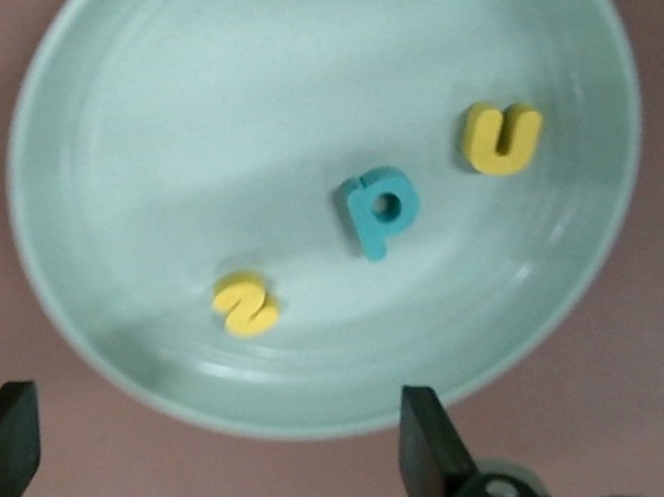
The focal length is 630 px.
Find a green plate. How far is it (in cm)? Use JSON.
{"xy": [149, 23], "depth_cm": 18.8}
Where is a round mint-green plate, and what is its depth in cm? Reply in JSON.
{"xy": [149, 75], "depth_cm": 19.6}
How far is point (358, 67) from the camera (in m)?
0.204
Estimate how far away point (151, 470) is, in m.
0.274
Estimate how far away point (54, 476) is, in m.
0.270
